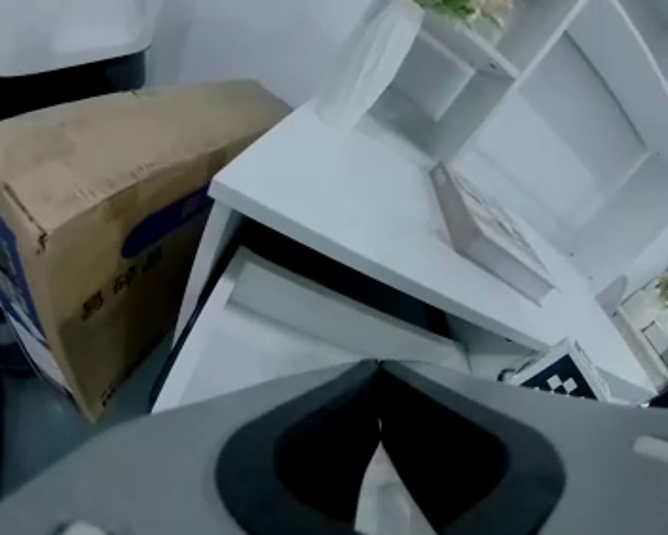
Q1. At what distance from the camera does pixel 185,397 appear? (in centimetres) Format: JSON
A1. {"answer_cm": 27.2}

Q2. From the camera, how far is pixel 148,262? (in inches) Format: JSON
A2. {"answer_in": 15.4}

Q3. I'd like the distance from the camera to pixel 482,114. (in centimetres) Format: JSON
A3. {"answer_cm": 45.8}

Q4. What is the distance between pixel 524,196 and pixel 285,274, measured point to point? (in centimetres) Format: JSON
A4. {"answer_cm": 84.9}

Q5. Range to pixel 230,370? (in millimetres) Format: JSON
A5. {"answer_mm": 316}

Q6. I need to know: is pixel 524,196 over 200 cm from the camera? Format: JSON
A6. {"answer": false}

